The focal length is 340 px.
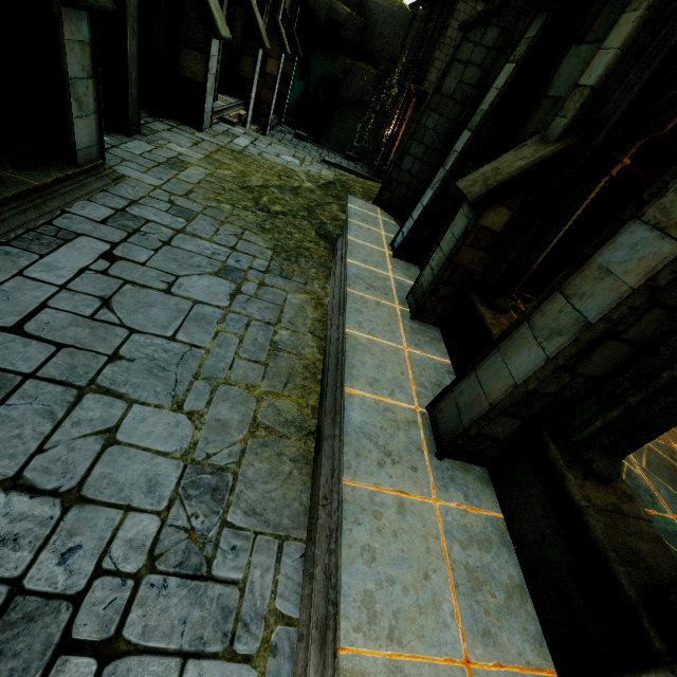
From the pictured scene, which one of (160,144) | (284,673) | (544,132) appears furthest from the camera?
(160,144)

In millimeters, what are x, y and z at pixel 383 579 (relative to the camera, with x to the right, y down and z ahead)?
(337, 1807, 2541)

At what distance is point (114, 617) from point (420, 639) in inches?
78.9

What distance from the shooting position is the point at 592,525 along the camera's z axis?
2506 mm

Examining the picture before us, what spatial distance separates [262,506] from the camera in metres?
2.91

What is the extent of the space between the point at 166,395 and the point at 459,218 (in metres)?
4.54

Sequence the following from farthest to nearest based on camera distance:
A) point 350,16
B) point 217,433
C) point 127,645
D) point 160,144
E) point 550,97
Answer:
point 350,16 > point 160,144 > point 550,97 > point 217,433 > point 127,645

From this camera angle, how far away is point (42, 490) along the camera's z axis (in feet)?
8.05

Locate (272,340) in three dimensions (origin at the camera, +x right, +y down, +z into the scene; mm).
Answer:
(-881, 21, 4512)

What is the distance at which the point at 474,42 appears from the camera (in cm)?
735

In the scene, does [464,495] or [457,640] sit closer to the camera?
[457,640]

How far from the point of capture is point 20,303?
3557 millimetres

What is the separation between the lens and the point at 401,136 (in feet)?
63.8

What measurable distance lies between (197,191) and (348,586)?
737 cm

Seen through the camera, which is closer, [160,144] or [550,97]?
[550,97]

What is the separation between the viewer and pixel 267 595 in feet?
8.06

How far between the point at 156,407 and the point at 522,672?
359 cm

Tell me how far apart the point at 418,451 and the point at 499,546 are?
107 centimetres

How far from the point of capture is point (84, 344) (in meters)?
3.47

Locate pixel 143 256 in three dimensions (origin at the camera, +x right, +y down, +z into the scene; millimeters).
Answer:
(-2799, -1176, 4855)

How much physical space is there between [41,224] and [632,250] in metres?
6.60

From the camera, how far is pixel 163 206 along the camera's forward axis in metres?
6.13

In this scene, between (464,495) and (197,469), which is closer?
(197,469)
